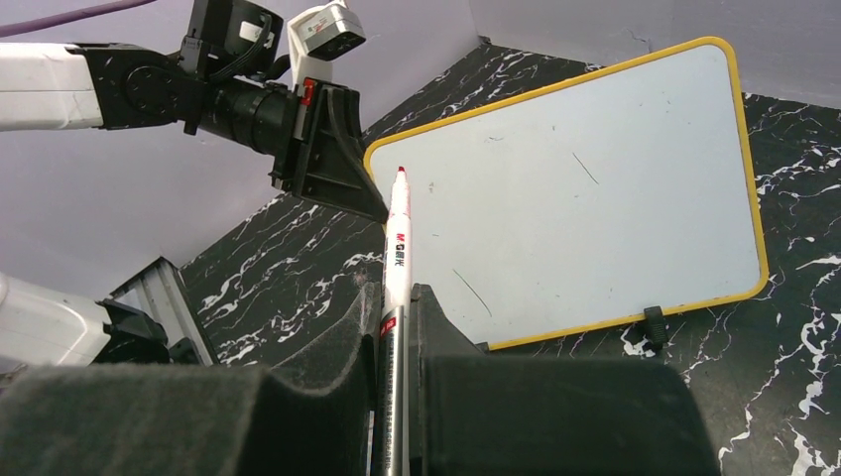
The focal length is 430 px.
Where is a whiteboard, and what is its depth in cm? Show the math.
Pixel: (585, 210)
Endpoints: (543, 89), (616, 323)
Span in pixels = √((616 - 543)² + (323 - 89)²) = 245 px
Real span ≈ 20.9 cm
Depth = focal length · real span / span in pixels = 430 · 20.9 / 245 = 36.7 cm
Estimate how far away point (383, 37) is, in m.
0.773
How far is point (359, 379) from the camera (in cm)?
6.8
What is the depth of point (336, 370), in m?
0.074
